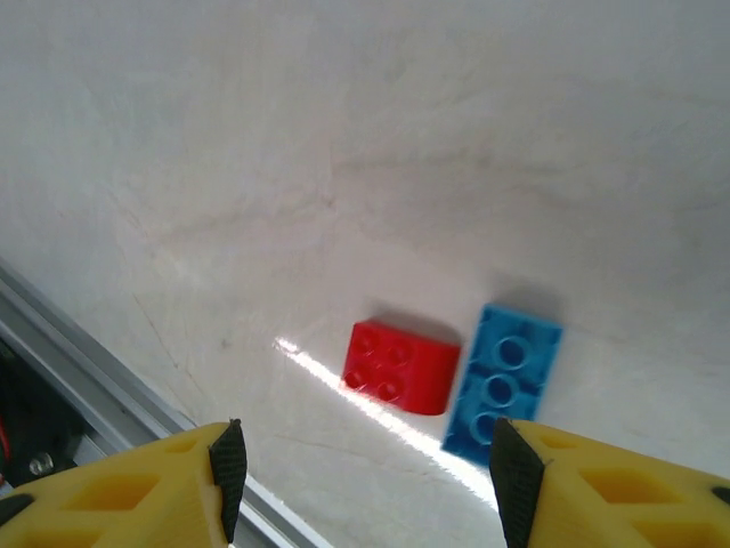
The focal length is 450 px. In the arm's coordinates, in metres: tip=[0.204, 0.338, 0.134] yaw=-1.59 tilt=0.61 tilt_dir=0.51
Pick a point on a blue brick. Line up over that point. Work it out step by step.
Blue brick: pixel (513, 354)
Going straight down, the gripper lands at: (449, 367)
Gap right in the image ≈ 0.027 m
Gap up in the image ≈ 0.008 m
Image right, in the arm's axes = (cos(yaw), sin(yaw)) = (cos(-1.59), sin(-1.59)) = (-0.019, -1.000)
Image up, in the arm's axes = (-sin(yaw), cos(yaw)) = (1.000, -0.019)
Move = gap right × image right + gap up × image up = 0.027 × (-0.019, -1.000) + 0.008 × (1.000, -0.019) = (0.007, -0.027) m
Target = tip + move = (0.204, 0.338) + (0.007, -0.027) = (0.211, 0.311) m
Distance to move = √(0.007² + (-0.027)²) = 0.028 m
Already lined up (within 0.02 m)? 0.028 ≥ 0.02, so no
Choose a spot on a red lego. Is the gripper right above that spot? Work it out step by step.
Red lego: pixel (402, 368)
Going straight down, the gripper lands at: (449, 367)
Gap right in the image ≈ -0.020 m
Gap up in the image ≈ 0.000 m
Image right, in the arm's axes = (cos(yaw), sin(yaw)) = (cos(-1.59), sin(-1.59)) = (-0.019, -1.000)
Image up, in the arm's axes = (-sin(yaw), cos(yaw)) = (1.000, -0.019)
Move = gap right × image right + gap up × image up = -0.020 × (-0.019, -1.000) + 0.000 × (1.000, -0.019) = (0.000, 0.020) m
Target = tip + move = (0.204, 0.338) + (0.000, 0.020) = (0.204, 0.358) m
Distance to move = √(0.000² + 0.020²) = 0.02000 m
Lined up (within 0.02 m)? 0.02000 ≥ 0.02, so no
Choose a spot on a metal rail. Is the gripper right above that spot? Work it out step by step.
Metal rail: pixel (126, 416)
Going straight down, the gripper lands at: (449, 367)
Gap right in the image ≈ -0.203 m
Gap up in the image ≈ -0.042 m
Image right, in the arm's axes = (cos(yaw), sin(yaw)) = (cos(-1.59), sin(-1.59)) = (-0.019, -1.000)
Image up, in the arm's axes = (-sin(yaw), cos(yaw)) = (1.000, -0.019)
Move = gap right × image right + gap up × image up = -0.203 × (-0.019, -1.000) + (-0.042) × (1.000, -0.019) = (-0.038, 0.204) m
Target = tip + move = (0.204, 0.338) + (-0.038, 0.204) = (0.166, 0.542) m
Distance to move = √((-0.038)² + 0.204²) = 0.208 m
Lined up (within 0.02 m)? 0.208 ≥ 0.02, so no
